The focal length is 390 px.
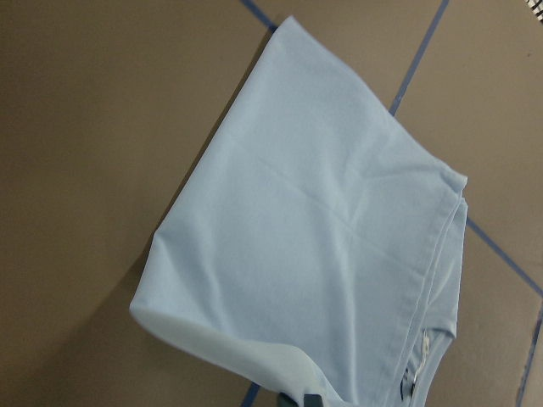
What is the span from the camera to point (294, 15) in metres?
0.435

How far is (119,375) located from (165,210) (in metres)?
0.135

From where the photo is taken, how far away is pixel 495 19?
2.049 ft

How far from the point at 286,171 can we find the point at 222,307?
0.487ft

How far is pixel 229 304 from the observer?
0.353 m

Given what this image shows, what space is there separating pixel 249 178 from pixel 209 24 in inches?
6.14

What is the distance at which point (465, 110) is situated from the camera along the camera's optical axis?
0.562 metres

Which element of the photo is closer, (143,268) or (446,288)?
(143,268)

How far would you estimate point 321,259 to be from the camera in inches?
16.14

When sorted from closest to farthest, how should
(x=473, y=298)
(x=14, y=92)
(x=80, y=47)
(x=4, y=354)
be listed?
(x=4, y=354) → (x=14, y=92) → (x=80, y=47) → (x=473, y=298)

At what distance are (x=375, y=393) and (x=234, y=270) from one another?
0.210m

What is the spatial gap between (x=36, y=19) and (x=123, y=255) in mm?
201

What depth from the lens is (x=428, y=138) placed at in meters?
0.518

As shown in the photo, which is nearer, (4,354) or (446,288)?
(4,354)

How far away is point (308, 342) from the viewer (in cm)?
39.1

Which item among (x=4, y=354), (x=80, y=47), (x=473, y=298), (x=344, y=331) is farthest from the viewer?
(x=473, y=298)

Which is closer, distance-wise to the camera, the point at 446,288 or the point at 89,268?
the point at 89,268

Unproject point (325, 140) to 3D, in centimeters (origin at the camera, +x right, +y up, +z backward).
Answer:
(5.8, 7.2, -43.1)

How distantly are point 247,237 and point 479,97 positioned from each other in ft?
1.428

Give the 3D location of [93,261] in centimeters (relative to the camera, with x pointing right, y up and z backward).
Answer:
(-13.9, -4.4, -30.9)

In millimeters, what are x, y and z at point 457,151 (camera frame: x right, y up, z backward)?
(256, 75, -544)

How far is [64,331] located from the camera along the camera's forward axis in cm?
29.4

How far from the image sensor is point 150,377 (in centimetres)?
31.8
